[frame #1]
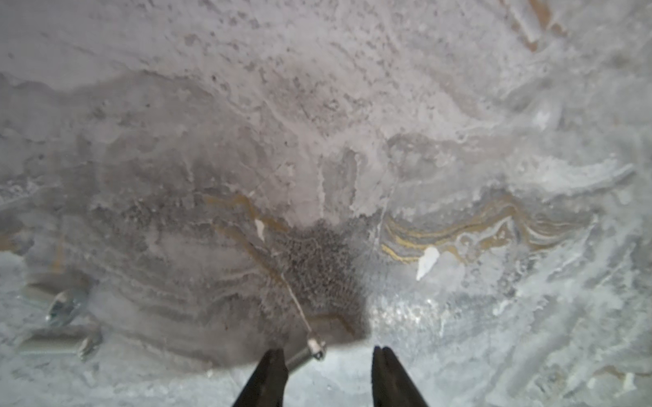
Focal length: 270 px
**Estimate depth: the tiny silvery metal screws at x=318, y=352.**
103 mm, roughly.

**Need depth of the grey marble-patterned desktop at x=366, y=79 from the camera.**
Depth: 87 mm.

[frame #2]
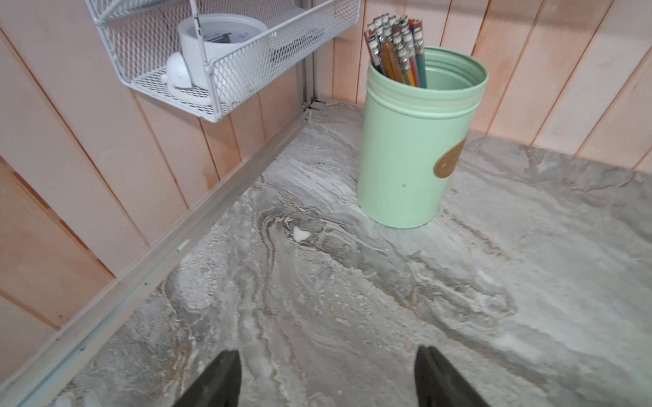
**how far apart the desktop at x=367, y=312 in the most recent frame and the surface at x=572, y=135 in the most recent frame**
Roughly 447 mm.

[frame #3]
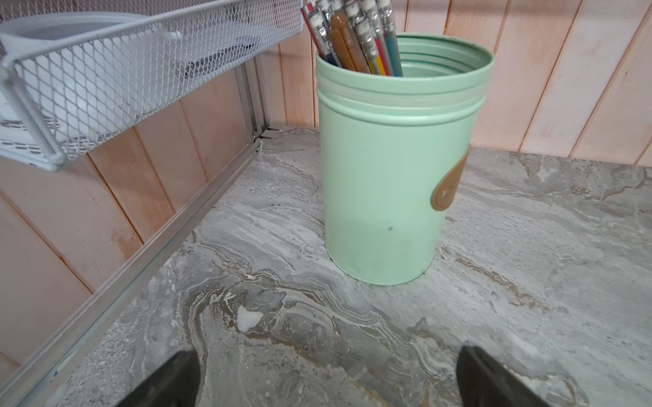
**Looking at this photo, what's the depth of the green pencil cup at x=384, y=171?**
Estimated at 166 mm.

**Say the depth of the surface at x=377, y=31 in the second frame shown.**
Somewhere near 244 mm.

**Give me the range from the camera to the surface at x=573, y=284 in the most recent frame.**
Close to 222 mm.

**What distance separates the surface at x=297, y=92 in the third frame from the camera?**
Close to 457 mm.

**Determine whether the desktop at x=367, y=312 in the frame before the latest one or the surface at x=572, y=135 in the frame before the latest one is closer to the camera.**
I'd say the desktop at x=367, y=312 in the frame before the latest one.

